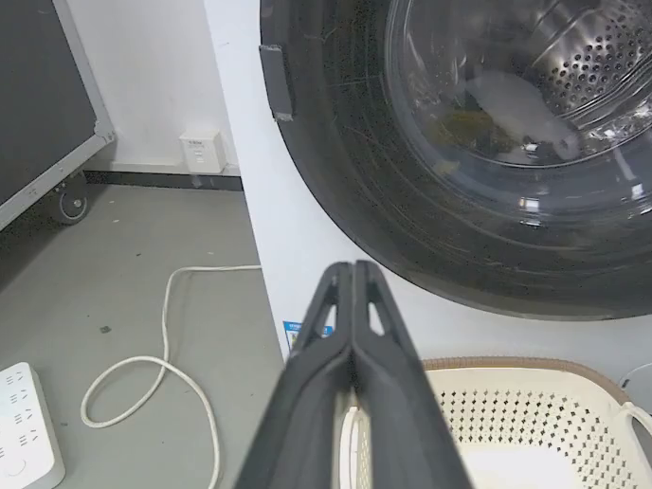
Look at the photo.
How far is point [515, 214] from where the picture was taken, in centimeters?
That's 42.8 cm.
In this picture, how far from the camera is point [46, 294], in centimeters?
96.5 cm or so.
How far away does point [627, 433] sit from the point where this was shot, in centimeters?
44.2 cm from the camera.
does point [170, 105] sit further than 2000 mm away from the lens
Nope.
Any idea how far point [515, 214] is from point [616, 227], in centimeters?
Straight line: 8.7 cm.
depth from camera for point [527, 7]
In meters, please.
The depth is 0.359 m.
